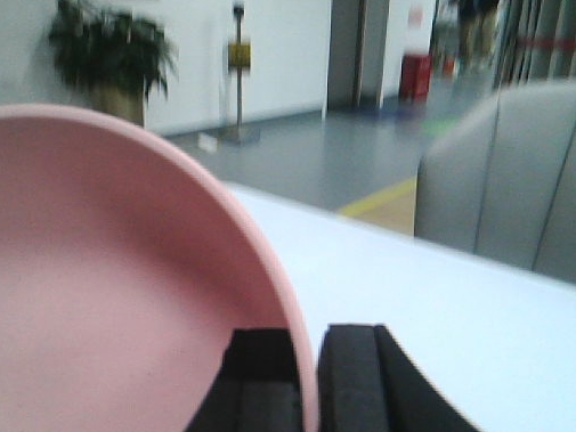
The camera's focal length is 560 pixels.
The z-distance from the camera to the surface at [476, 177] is 108.1 cm.
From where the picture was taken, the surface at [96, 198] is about 14.7 cm away.
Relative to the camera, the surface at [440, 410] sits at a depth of 8.3 cm.
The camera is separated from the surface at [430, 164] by 107.4 cm.
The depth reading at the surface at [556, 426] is 41.8 cm.
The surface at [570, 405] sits 44.1 cm from the camera.
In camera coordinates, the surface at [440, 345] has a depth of 51.1 cm.
